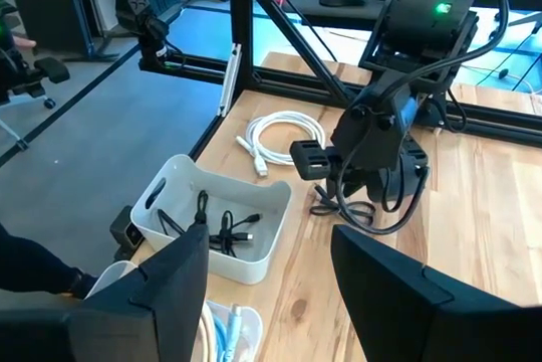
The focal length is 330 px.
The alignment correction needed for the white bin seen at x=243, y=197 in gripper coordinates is 1 cm left and 15 cm down.
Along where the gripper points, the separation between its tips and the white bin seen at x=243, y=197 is 38 cm.
